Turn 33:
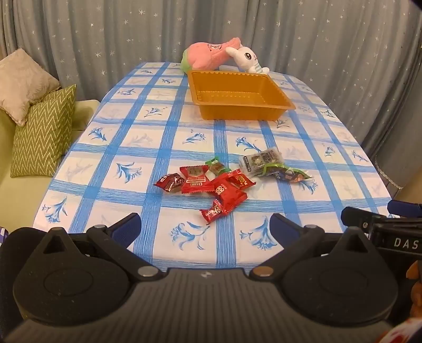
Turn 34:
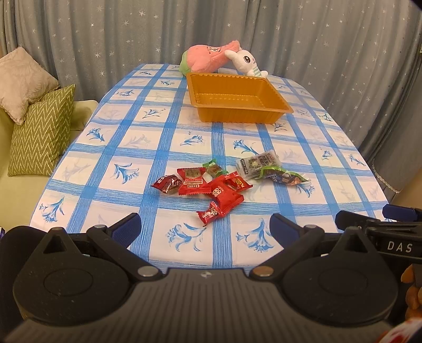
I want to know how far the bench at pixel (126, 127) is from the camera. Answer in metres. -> 0.452
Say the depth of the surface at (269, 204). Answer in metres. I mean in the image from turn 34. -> 0.331
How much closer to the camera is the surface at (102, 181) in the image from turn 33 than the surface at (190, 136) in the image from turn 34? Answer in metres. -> 0.122
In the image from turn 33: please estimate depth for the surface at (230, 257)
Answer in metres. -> 0.256
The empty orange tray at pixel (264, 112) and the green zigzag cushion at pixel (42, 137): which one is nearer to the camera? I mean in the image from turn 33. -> empty orange tray
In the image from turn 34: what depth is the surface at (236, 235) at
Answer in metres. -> 0.285
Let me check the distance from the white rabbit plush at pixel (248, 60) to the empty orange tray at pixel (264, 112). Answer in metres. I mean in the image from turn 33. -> 0.283
